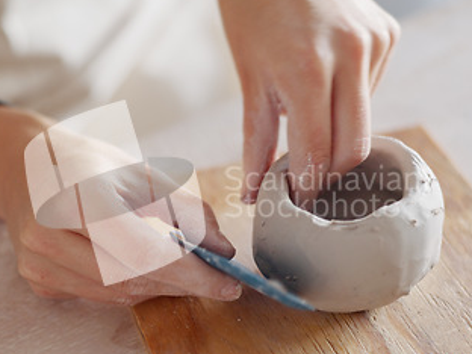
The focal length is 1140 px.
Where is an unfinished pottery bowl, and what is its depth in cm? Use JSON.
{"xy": [353, 232], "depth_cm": 51.3}
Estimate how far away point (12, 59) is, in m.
0.724
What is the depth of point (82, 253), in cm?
54.8
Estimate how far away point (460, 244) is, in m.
0.582
